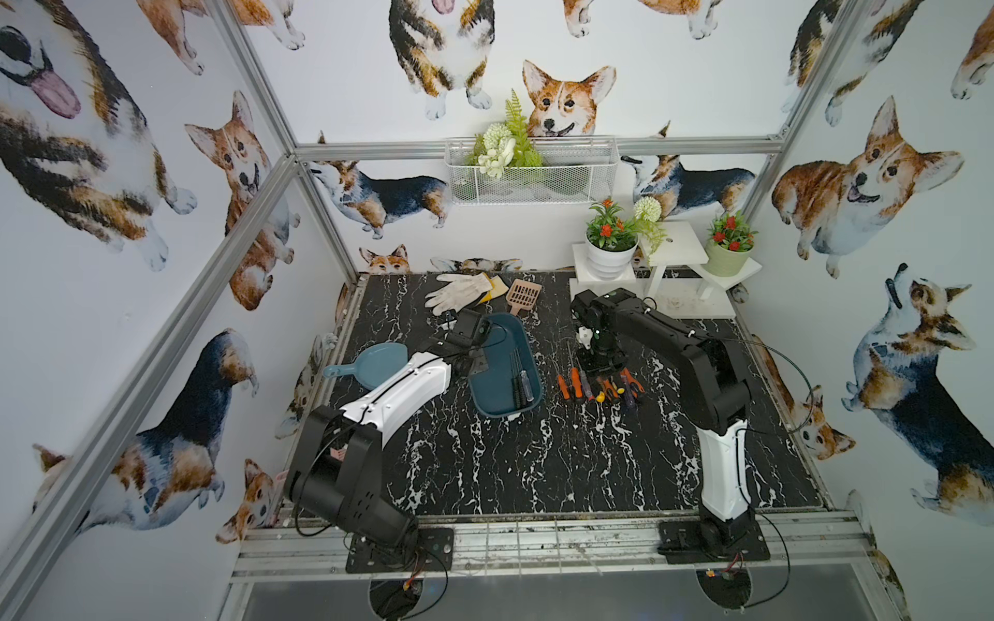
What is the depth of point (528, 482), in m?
0.84
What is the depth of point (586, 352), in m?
0.88
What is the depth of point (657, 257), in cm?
94.7
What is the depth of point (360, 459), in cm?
43.8
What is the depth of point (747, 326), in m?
1.16
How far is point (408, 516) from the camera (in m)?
0.65
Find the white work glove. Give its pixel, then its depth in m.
(463, 287), 1.176 m
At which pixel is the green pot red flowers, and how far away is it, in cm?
(730, 247), 93.9 cm
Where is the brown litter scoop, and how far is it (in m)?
(525, 295), 1.182 m
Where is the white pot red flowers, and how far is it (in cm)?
(611, 241), 88.9 cm
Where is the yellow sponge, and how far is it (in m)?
(497, 286), 1.192 m
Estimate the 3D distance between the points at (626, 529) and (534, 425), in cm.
28.2
